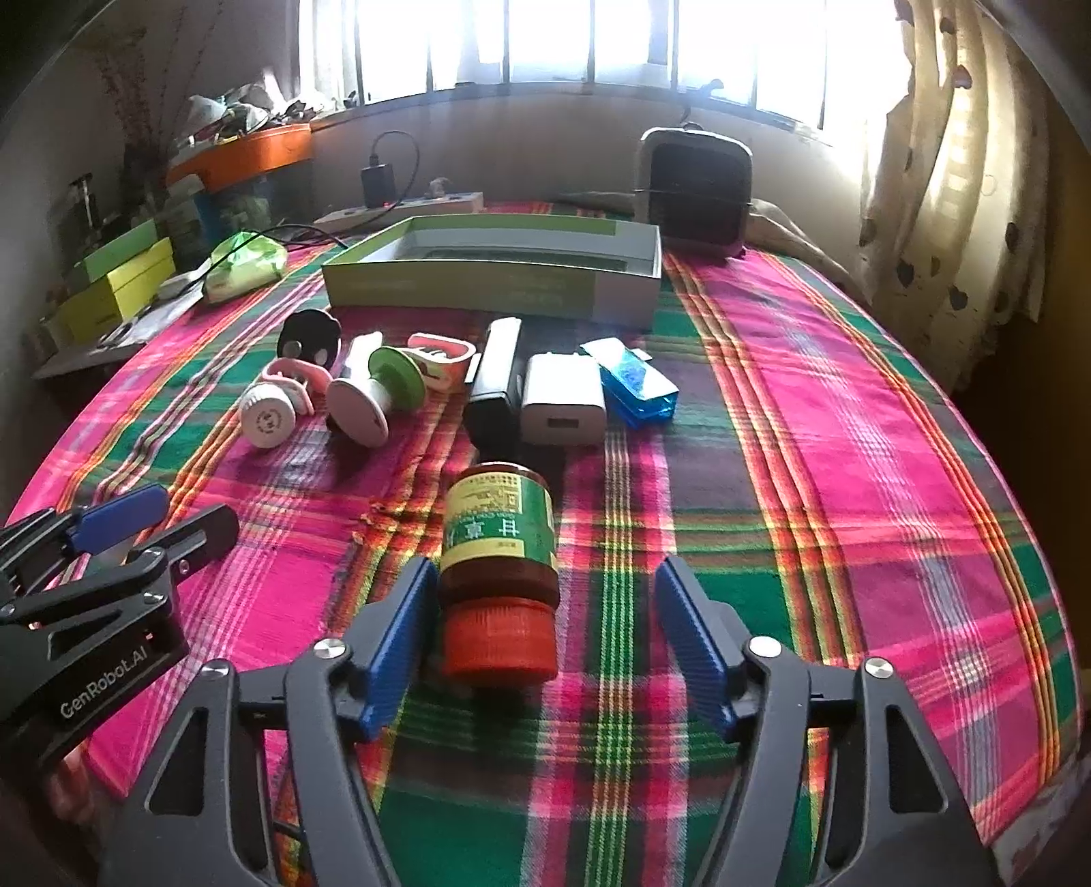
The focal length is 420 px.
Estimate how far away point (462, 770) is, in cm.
8.3
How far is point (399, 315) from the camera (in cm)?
26.0
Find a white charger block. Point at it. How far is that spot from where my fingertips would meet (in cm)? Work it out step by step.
Where the fingertips would meet: at (546, 573), depth ~ 12.9 cm
White charger block: at (562, 411), depth ~ 15.7 cm
Forward = object depth - fingertip depth = 15.7 - 12.9 = 2.8 cm
Right of the fingertips ~ 0.6 cm
Down from the fingertips ~ -5.4 cm
Straight-line distance = sqrt(forward**2 + right**2 + down**2) = sqrt(2.8**2 + 0.6**2 + (-5.4)**2) = 6.1 cm
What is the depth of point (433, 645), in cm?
10.8
